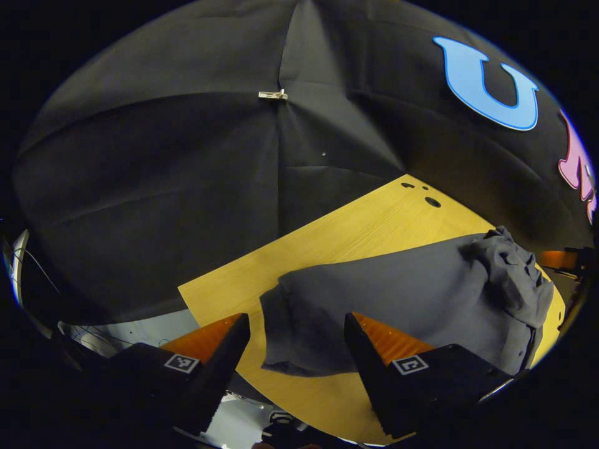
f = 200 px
distance camera pixel column 404, row 266
Answer in centimeters.
28.4

Pixel column 398, row 256 or pixel column 238, row 149, which one's closer?
pixel column 398, row 256

Which lies at the greater depth: pixel column 452, row 185 or pixel column 311, row 299?
pixel column 452, row 185

What's the camera's distance to pixel column 308, row 114, in centimeters?
56.0

Pixel column 238, row 149 is how far from pixel column 452, row 185, in centimeters?
69.9

Please tell me the depth of pixel column 130, row 246 as seen from the camera. Answer in centimeters.
49.9

